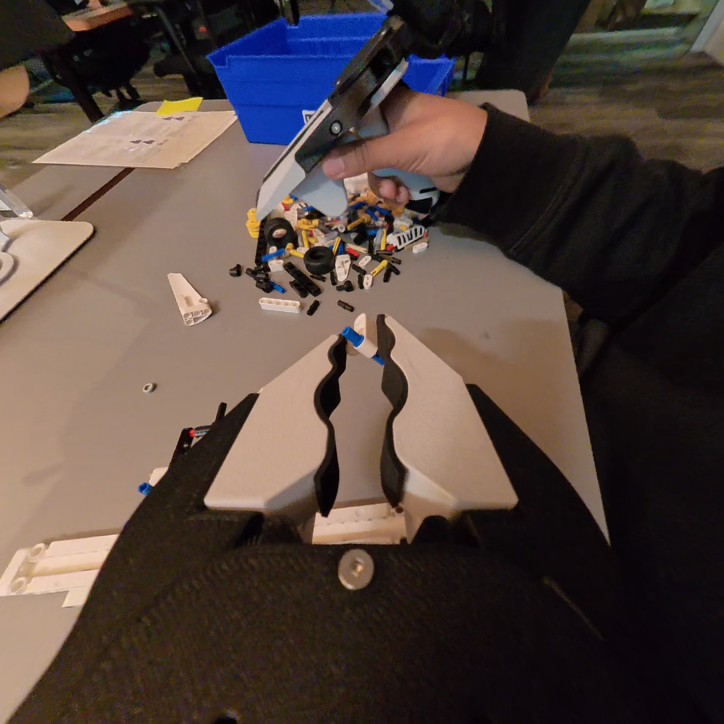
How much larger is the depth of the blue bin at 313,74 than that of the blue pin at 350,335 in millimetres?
About 244 mm.
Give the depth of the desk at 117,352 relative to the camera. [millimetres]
About 266 mm.
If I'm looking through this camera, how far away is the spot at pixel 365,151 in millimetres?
About 223 mm.
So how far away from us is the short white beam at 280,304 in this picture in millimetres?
About 272 mm.
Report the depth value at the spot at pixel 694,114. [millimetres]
About 1914 mm.
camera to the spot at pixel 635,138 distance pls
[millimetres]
About 1801 mm.
